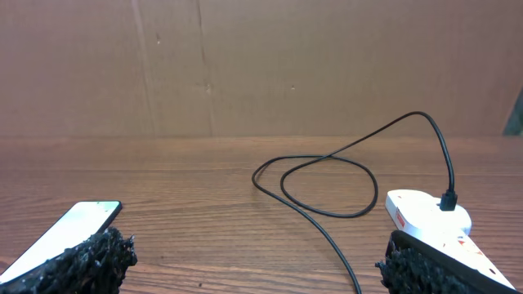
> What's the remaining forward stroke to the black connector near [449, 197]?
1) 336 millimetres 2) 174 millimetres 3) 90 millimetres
2
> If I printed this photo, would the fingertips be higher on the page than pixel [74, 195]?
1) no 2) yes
1
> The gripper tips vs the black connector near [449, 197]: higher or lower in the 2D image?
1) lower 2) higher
1
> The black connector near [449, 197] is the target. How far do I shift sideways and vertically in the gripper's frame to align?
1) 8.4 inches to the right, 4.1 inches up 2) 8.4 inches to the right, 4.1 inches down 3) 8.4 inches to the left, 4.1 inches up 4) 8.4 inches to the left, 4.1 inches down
2
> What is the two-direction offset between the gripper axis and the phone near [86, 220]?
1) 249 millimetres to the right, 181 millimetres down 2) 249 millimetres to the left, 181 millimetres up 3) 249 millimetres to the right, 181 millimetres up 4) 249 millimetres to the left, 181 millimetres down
4
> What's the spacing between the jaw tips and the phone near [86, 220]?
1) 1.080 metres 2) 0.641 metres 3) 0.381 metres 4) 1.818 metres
3
